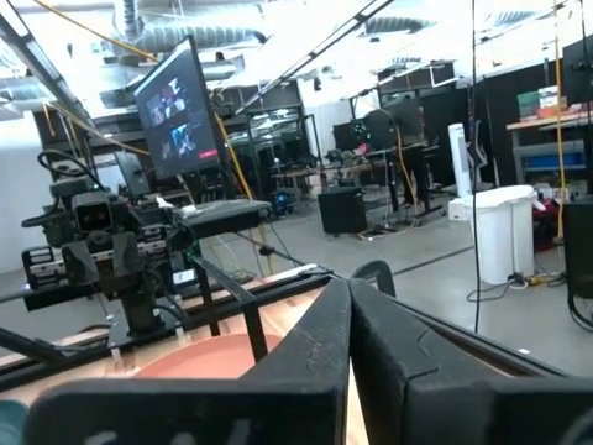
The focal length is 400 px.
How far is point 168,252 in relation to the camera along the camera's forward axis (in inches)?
24.95

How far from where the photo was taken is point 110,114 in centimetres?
504.3

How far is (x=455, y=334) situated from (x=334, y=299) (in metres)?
0.453

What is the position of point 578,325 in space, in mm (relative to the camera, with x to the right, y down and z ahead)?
(1454, 531, 1992)

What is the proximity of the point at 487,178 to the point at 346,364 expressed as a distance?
538.8 centimetres

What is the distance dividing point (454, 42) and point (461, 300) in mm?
3986

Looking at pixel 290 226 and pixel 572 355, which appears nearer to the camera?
pixel 572 355

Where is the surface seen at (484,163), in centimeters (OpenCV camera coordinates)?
(227.9, -70.9, 476.2)

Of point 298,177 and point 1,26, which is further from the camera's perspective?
point 298,177

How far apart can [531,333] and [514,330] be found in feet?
0.284

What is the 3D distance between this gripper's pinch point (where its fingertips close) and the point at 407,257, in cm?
358.3

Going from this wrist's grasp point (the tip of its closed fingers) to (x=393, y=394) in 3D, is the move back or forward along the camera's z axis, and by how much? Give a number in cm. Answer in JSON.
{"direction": "back", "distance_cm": 4.0}

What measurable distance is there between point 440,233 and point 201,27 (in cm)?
332.2

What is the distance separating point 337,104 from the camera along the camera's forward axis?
536.4 centimetres

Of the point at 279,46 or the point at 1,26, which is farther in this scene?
the point at 279,46

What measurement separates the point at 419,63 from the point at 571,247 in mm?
3710

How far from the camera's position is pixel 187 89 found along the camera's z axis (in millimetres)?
1253

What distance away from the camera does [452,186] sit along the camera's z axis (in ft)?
17.007

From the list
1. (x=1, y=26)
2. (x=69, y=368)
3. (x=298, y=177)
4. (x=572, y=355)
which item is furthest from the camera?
(x=298, y=177)

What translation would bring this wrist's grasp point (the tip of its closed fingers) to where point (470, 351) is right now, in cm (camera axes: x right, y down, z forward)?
(18.7, 13.1, 34.9)

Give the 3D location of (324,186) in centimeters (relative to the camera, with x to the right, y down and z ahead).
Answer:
(36.6, -47.2, 522.9)

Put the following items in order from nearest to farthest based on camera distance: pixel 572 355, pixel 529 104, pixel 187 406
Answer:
1. pixel 187 406
2. pixel 572 355
3. pixel 529 104

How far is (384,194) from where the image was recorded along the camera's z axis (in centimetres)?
519.5

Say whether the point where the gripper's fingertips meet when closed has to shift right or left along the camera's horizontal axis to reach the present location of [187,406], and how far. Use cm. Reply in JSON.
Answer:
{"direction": "left", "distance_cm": 2.5}

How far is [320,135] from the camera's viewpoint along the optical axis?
536.2 cm

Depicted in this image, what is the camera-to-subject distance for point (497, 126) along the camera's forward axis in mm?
4467

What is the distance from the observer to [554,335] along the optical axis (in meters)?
1.960
